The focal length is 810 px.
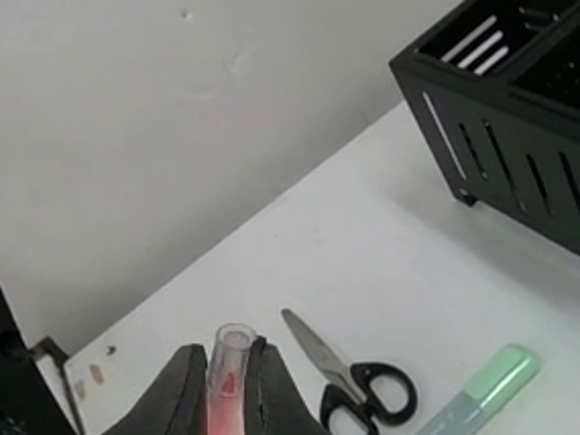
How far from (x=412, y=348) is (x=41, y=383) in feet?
1.21

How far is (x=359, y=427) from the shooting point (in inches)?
19.71

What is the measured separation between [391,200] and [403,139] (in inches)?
2.98

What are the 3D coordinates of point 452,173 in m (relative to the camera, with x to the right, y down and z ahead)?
(0.115, -0.031, 0.579)

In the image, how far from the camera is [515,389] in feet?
1.52

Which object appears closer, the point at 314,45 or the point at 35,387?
the point at 35,387

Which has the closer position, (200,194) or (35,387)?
(35,387)

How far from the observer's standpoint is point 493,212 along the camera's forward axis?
0.58 meters

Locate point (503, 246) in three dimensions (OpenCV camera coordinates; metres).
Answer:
(0.145, 0.020, 0.553)

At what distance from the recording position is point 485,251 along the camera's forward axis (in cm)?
55.9

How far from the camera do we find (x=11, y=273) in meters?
0.70

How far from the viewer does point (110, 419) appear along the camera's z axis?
62.3cm

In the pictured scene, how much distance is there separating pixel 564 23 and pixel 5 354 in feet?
1.29

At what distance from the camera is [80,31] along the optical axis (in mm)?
645

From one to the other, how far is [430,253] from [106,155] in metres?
0.29

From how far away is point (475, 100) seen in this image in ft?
1.54

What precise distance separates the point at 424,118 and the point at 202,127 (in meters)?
0.23

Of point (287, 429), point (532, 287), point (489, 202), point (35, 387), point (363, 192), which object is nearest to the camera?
point (287, 429)

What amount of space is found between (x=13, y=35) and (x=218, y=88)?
176mm

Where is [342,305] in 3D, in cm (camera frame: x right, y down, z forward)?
(3.8, 6.5, 58.8)

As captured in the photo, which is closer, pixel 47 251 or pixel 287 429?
pixel 287 429

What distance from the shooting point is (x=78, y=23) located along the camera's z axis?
642 millimetres

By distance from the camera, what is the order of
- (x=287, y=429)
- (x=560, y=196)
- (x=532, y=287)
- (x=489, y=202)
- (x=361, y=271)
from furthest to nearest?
(x=361, y=271) > (x=489, y=202) > (x=532, y=287) > (x=560, y=196) > (x=287, y=429)
